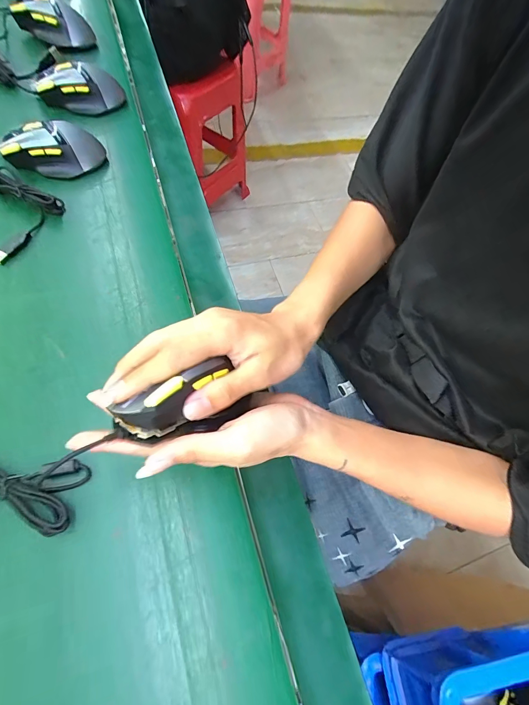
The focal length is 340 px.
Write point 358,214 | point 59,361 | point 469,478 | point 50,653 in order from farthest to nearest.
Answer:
point 358,214
point 59,361
point 469,478
point 50,653

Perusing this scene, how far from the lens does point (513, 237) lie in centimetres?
22.8

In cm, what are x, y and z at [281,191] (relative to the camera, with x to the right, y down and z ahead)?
(7.9, -73.2, 154.6)

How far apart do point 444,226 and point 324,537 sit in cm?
34.0

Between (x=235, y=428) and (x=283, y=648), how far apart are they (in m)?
0.183

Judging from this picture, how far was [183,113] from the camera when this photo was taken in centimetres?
97.1

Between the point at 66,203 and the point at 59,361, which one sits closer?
the point at 59,361

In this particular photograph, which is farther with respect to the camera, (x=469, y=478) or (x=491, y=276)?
(x=469, y=478)

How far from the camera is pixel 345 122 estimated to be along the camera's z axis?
6.078 ft

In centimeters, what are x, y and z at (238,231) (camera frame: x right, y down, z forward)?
(-10.6, -49.8, 139.8)

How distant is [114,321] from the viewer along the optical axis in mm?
352

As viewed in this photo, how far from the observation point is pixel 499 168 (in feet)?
0.732

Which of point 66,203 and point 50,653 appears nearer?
point 50,653

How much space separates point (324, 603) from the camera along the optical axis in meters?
0.276

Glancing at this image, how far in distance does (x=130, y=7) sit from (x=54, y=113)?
0.996 ft

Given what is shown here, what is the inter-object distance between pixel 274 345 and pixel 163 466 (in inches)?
4.47

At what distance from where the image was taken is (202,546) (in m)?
0.281

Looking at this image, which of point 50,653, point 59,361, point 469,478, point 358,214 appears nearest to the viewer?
point 50,653

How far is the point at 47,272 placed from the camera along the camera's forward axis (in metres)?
0.363

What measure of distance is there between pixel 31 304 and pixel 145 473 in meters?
0.246

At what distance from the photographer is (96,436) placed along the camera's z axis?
0.235 meters

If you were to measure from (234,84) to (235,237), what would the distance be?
0.488 m

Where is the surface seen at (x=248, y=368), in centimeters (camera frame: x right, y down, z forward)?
(-1.2, 1.1, 24.6)
